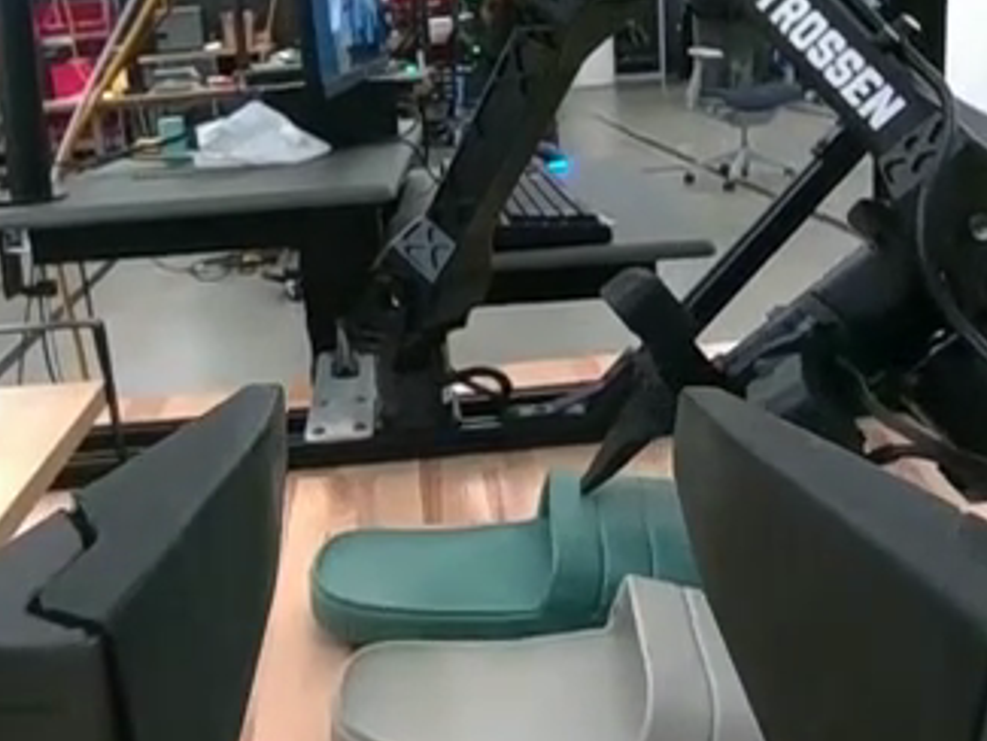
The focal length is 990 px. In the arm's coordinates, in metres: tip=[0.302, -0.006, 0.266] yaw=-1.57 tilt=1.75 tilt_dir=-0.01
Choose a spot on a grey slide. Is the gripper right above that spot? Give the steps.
Grey slide: pixel (599, 712)
Spot straight below the gripper: below the image
Offset right in the image: about 0.055 m
Offset up in the image: about 0.265 m
Image right, in the arm's axes = (cos(yaw), sin(yaw)) = (cos(-1.57), sin(-1.57)) = (0.001, -1.000)
Image up, in the arm's axes = (-sin(yaw), cos(yaw)) = (1.000, 0.001)
Move = offset right * image right + offset up * image up = 0.055 * (0.001, -1.000) + 0.265 * (1.000, 0.001) = (0.265, -0.055) m
Goal = tip + move = (0.302, -0.006) + (0.265, -0.055) = (0.567, -0.061) m
Length of the move = sqrt(0.265^2 + (-0.055)^2) = 0.271 m
Lined up (within 0.02 m)? 0.271 >= 0.02, so no
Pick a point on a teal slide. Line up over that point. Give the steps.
Teal slide: pixel (496, 581)
Spot straight below the gripper: below the image
Offset right in the image: about 0.023 m
Offset up in the image: about 0.387 m
Image right, in the arm's axes = (cos(yaw), sin(yaw)) = (cos(-1.57), sin(-1.57)) = (0.001, -1.000)
Image up, in the arm's axes = (-sin(yaw), cos(yaw)) = (1.000, 0.001)
Move = offset right * image right + offset up * image up = 0.023 * (0.001, -1.000) + 0.387 * (1.000, 0.001) = (0.387, -0.023) m
Goal = tip + move = (0.302, -0.006) + (0.387, -0.023) = (0.689, -0.029) m
Length of the move = sqrt(0.387^2 + (-0.023)^2) = 0.388 m
Lined up to begin with (within 0.02 m)? 0.388 >= 0.02, so no
